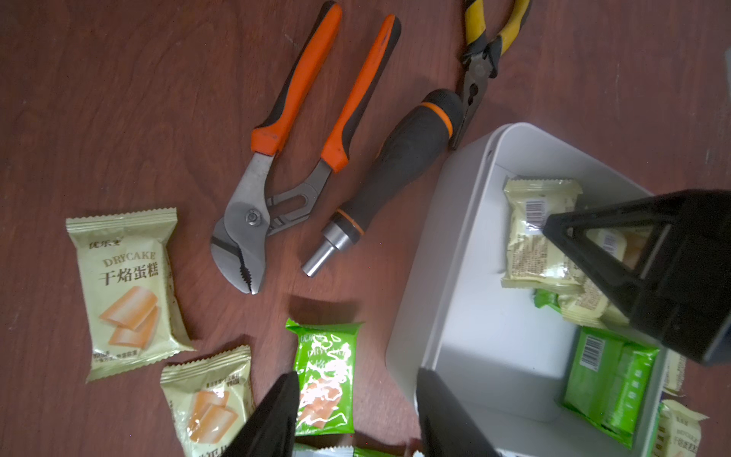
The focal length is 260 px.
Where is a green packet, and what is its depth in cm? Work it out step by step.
Position in the image: (326, 348)
Edge pixels: (316, 434), (323, 325)
Apparent size = sqrt((323 - 316)^2 + (434 - 325)^2) = 109 px
Physical size ≈ 6.8 cm
Depth = focal length * physical size / apparent size = 260 * 6.8 / 109 = 16.2 cm
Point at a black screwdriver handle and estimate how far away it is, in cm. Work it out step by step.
Position in the image: (417, 140)
Edge pixels: (338, 226), (458, 96)
Apparent size = sqrt((458 - 338)^2 + (226 - 96)^2) = 177 px
Physical size ≈ 11.9 cm
Depth = focal length * physical size / apparent size = 260 * 11.9 / 177 = 17.5 cm
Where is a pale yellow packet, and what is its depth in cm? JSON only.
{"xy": [133, 313], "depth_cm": 14.5}
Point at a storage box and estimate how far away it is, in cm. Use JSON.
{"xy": [470, 329], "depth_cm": 21.2}
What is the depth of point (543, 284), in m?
0.204
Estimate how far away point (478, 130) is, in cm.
21.7
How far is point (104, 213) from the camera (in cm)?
15.6
